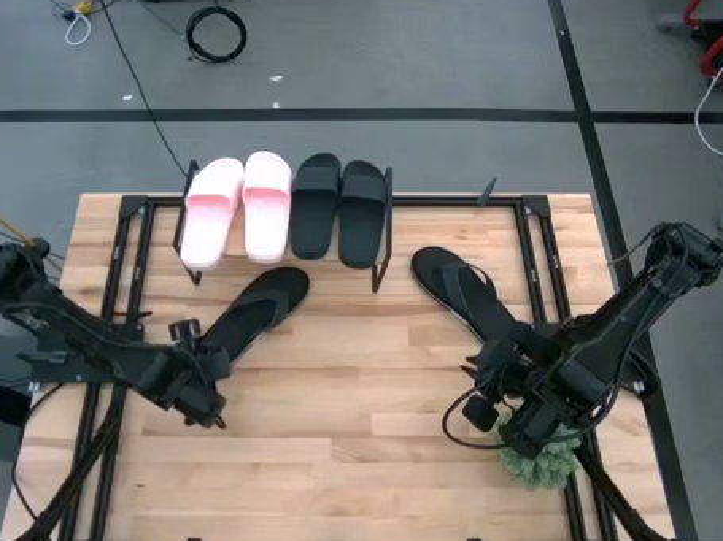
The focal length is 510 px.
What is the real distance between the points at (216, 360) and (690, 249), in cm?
74.2
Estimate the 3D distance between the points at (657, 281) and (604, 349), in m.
0.11
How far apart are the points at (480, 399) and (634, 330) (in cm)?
24.2
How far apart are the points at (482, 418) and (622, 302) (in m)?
0.29
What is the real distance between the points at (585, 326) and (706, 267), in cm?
22.2
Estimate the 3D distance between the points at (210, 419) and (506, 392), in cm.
46.9
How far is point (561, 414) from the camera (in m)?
0.69
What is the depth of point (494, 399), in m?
0.81
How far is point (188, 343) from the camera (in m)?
0.92
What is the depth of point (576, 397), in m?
0.67
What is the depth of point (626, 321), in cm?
66.5
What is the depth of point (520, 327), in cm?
83.1
